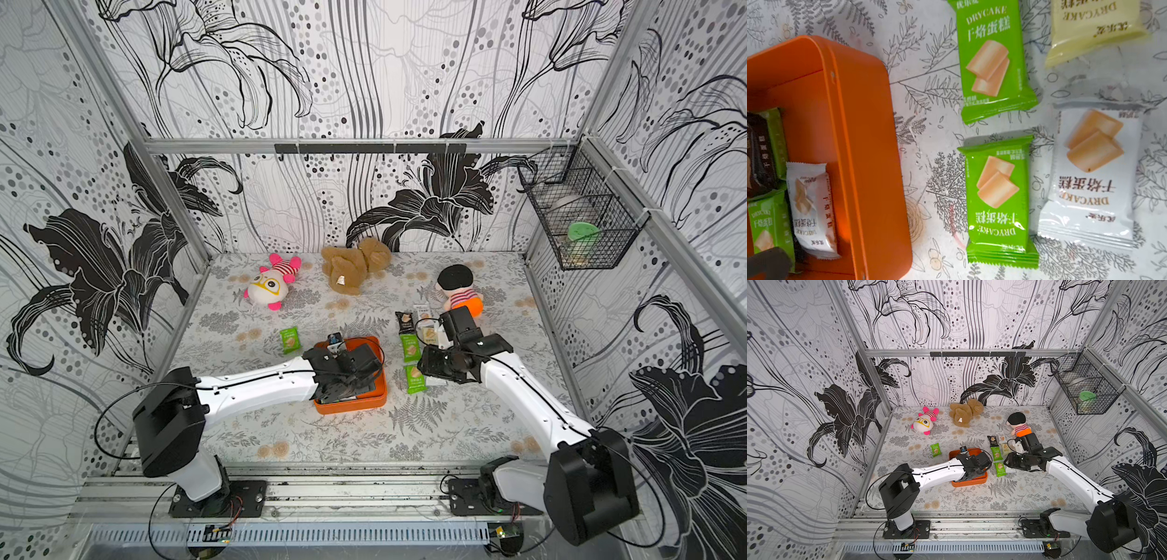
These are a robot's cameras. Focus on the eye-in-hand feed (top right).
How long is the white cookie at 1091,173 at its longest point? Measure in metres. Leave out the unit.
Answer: 0.08
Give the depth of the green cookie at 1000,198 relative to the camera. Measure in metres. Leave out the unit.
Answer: 0.18
